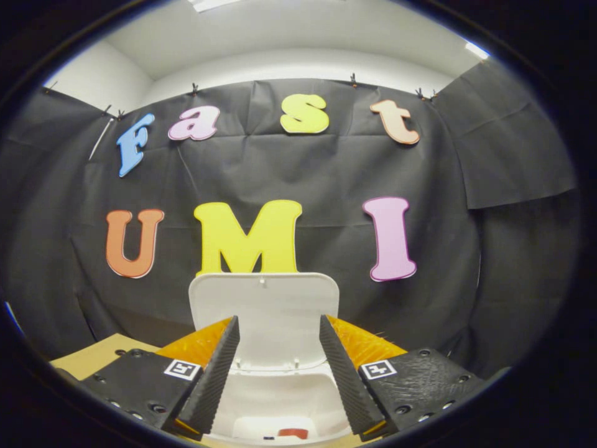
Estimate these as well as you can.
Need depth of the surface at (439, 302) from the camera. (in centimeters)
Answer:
Its depth is about 56.1 cm.
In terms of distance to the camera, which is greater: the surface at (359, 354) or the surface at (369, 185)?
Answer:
The surface at (369, 185) is further.
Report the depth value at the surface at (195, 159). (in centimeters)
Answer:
It's about 61.8 cm away.
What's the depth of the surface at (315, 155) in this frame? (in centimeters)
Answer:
The camera is 64.4 cm from the surface at (315, 155).
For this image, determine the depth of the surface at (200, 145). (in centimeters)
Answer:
I'd say 62.9 cm.
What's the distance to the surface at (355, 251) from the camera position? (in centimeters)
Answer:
It's 58.2 cm away.
